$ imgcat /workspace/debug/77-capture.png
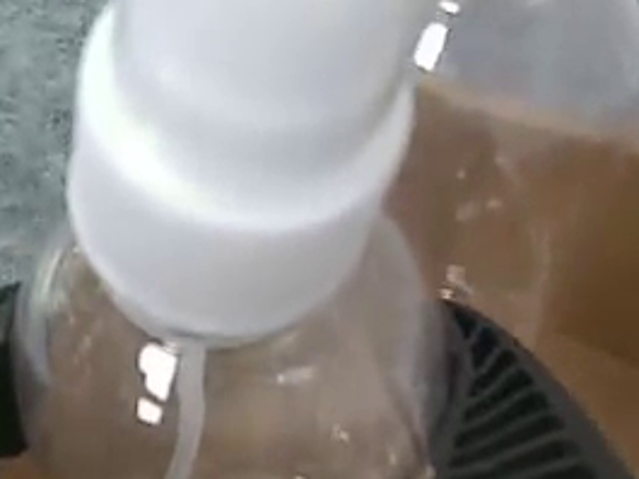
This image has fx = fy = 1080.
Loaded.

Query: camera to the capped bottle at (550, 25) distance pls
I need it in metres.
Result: 0.122 m.
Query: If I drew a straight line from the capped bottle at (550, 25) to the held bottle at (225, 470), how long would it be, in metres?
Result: 0.059 m.
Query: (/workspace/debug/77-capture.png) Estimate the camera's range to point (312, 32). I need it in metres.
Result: 0.063 m.
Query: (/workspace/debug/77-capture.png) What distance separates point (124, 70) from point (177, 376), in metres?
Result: 0.036 m.
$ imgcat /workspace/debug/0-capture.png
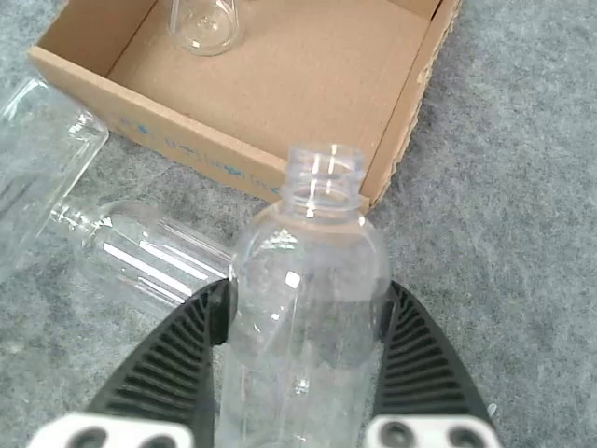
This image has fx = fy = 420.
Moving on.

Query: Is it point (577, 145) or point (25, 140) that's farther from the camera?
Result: Point (577, 145).
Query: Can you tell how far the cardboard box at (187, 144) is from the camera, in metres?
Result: 0.207 m.
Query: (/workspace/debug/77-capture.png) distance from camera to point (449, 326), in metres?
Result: 0.119 m.
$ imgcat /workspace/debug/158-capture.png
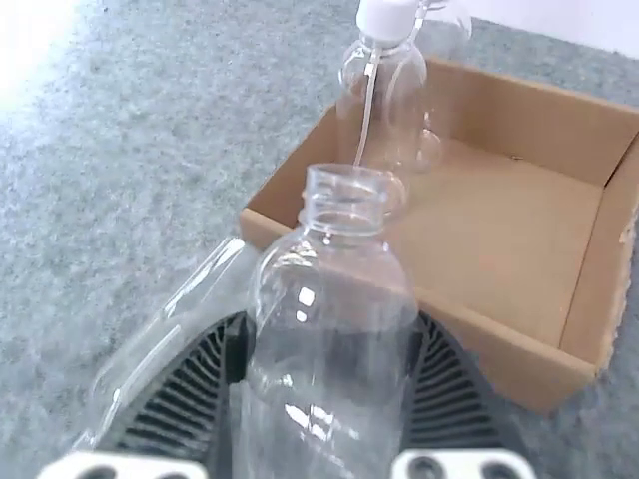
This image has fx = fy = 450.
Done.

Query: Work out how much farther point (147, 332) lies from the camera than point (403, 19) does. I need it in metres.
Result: 0.050 m.
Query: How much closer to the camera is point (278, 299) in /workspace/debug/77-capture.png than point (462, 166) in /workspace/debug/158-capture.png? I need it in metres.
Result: 0.196 m.
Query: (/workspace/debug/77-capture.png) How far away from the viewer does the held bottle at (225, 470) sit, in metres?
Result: 0.107 m.
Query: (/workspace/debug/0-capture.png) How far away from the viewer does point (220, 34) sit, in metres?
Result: 0.266 m.
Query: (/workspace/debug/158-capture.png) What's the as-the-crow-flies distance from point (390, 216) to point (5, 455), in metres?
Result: 0.219 m.
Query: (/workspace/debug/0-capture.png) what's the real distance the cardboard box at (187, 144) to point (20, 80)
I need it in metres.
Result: 0.110 m.
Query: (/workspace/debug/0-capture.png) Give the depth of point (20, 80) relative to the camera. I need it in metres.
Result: 0.232 m.
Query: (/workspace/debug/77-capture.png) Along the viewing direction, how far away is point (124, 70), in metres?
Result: 0.071 m.
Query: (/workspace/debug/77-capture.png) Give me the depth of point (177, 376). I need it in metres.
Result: 0.099 m.
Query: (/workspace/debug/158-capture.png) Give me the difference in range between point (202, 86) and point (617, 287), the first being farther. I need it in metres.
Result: 0.176 m.
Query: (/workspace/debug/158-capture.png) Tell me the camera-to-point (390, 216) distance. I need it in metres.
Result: 0.264 m.
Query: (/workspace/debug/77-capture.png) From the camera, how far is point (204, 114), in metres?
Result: 0.069 m.
